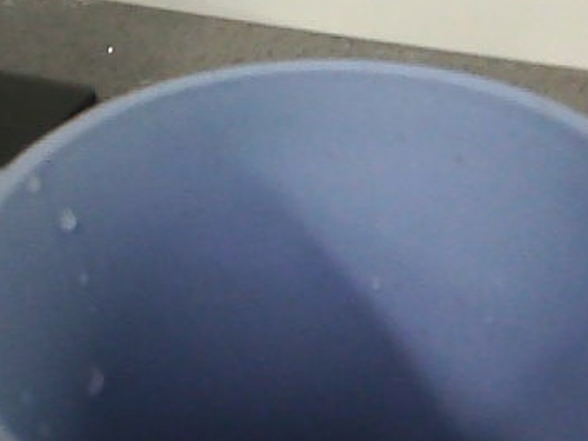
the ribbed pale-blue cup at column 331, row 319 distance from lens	13.7 cm
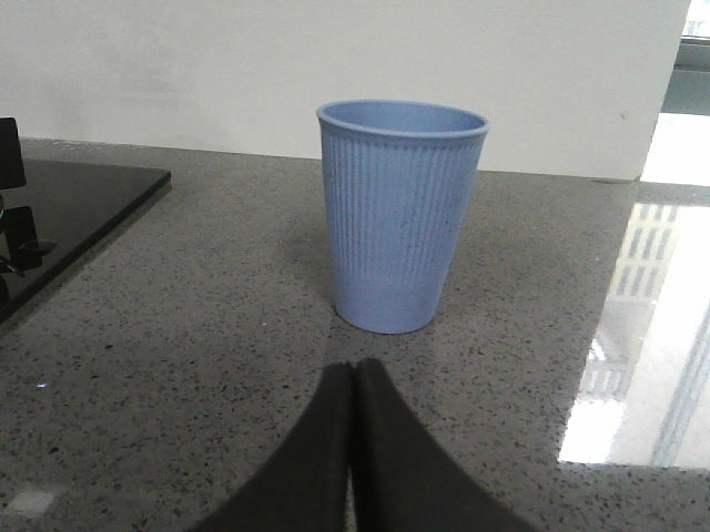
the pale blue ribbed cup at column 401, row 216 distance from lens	24.2 cm
